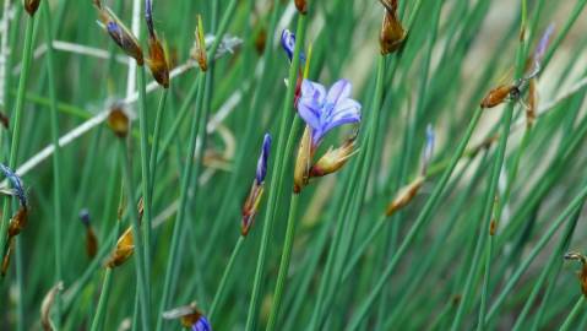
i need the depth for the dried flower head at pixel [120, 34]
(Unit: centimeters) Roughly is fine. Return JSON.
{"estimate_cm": 44}
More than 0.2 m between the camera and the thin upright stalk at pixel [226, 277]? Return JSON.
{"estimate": true}
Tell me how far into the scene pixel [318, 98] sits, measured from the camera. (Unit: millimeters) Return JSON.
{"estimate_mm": 432}
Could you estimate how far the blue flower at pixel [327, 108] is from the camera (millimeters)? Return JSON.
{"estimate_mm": 435}
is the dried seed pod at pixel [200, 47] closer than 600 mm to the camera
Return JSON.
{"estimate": true}
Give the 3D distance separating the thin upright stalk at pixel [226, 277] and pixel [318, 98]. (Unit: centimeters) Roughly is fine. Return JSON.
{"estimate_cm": 9}
